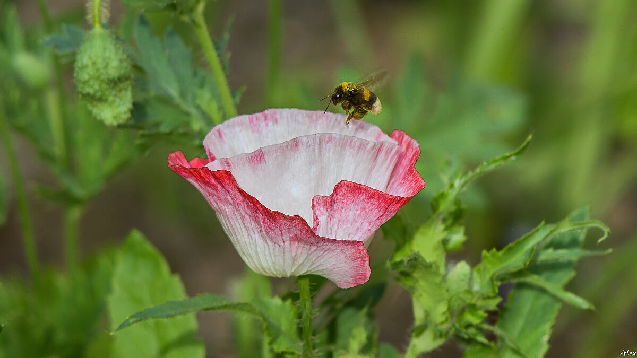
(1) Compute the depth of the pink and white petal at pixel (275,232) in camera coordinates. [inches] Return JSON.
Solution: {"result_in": 10.2}
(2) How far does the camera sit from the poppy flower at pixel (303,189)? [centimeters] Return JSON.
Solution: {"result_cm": 26.9}
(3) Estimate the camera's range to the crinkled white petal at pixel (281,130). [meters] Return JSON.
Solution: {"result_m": 0.286}
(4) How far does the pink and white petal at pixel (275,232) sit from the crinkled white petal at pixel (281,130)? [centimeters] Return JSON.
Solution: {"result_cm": 4.0}
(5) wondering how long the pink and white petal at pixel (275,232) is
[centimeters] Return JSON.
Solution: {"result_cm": 6.4}
